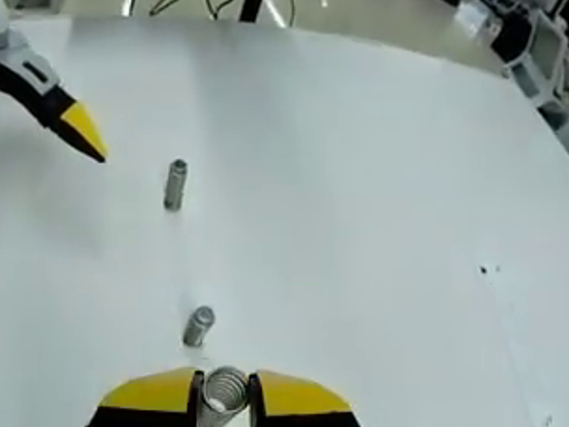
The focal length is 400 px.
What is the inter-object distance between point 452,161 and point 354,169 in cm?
19.5

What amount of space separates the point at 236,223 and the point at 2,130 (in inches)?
10.66

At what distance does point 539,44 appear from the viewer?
72.21 inches

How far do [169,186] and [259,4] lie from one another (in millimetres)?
553

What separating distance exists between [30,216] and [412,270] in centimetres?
38.2

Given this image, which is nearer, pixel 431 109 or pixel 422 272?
pixel 422 272

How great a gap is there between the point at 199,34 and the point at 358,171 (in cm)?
31.5

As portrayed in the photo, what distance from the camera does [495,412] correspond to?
0.34 m

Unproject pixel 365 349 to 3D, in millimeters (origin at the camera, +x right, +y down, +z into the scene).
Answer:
(76, 121, 338)

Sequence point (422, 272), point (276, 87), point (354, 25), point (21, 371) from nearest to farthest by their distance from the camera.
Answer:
point (21, 371) → point (422, 272) → point (276, 87) → point (354, 25)

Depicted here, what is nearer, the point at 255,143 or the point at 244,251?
the point at 244,251

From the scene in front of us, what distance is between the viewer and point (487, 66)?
3.31m

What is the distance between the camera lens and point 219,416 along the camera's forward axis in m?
0.12

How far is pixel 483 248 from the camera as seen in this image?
0.48m

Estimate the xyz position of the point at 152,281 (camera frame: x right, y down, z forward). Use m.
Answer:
(-0.106, 0.057, 0.307)

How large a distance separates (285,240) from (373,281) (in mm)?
98

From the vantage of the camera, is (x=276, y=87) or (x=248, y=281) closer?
(x=248, y=281)

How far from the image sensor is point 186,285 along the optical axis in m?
0.32

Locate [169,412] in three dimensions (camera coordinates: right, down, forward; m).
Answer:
(-0.025, 0.047, 0.081)

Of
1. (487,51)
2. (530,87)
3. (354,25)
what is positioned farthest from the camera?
(487,51)

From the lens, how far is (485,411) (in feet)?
1.11

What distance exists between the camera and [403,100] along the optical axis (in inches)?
24.38

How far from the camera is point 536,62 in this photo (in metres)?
1.87
